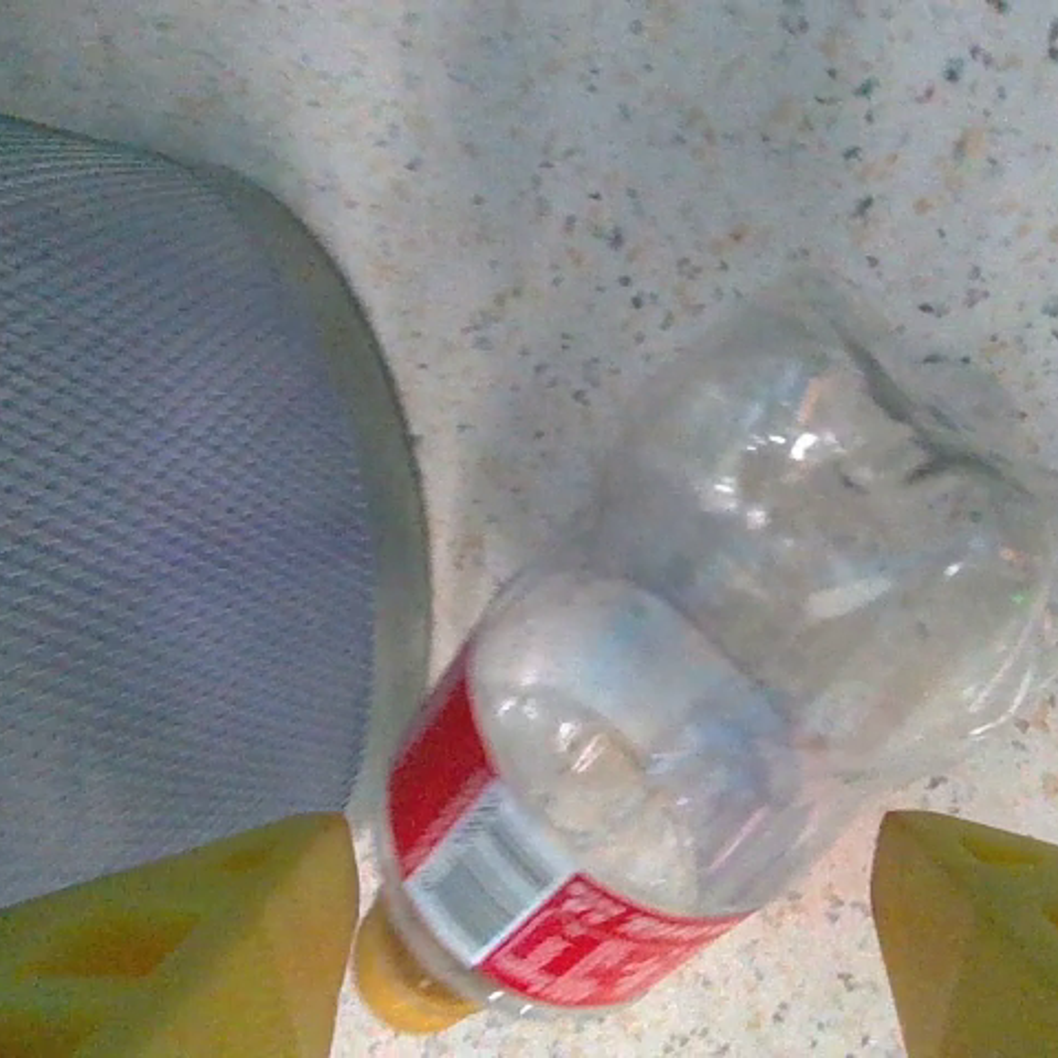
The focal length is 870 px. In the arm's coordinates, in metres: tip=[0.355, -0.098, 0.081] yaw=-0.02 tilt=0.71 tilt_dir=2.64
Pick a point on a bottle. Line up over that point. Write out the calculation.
Bottle: at (774, 620)
Going straight down, the gripper lands at: (696, 801)
Offset right in the image ~ -0.004 m
Offset up in the image ~ 0.016 m
Image right, in the arm's axes = (cos(yaw), sin(yaw)) = (cos(-0.02), sin(-0.02)) = (1.000, -0.020)
Image up, in the arm's axes = (-sin(yaw), cos(yaw)) = (0.020, 1.000)
Move = offset right * image right + offset up * image up = -0.004 * (1.000, -0.020) + 0.016 * (0.020, 1.000) = (-0.004, 0.016) m
Goal = tip + move = (0.355, -0.098) + (-0.004, 0.016) = (0.351, -0.082) m
Distance to move = sqrt((-0.004)**2 + 0.016**2) = 0.016 m
Lined up already (within 0.02 m)? 0.016 < 0.02, so yes
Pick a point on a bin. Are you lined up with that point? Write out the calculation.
Bin: at (111, 488)
Going straight down, the gripper lands at: (696, 801)
Offset right in the image ~ -0.096 m
Offset up in the image ~ 0.036 m
Image right, in the arm's axes = (cos(yaw), sin(yaw)) = (cos(-0.02), sin(-0.02)) = (1.000, -0.020)
Image up, in the arm's axes = (-sin(yaw), cos(yaw)) = (0.020, 1.000)
Move = offset right * image right + offset up * image up = -0.096 * (1.000, -0.020) + 0.036 * (0.020, 1.000) = (-0.095, 0.038) m
Goal = tip + move = (0.355, -0.098) + (-0.095, 0.038) = (0.260, -0.060) m
Distance to move = sqrt((-0.095)**2 + 0.038**2) = 0.102 m
Lined up (within 0.02 m)? 0.102 >= 0.02, so no
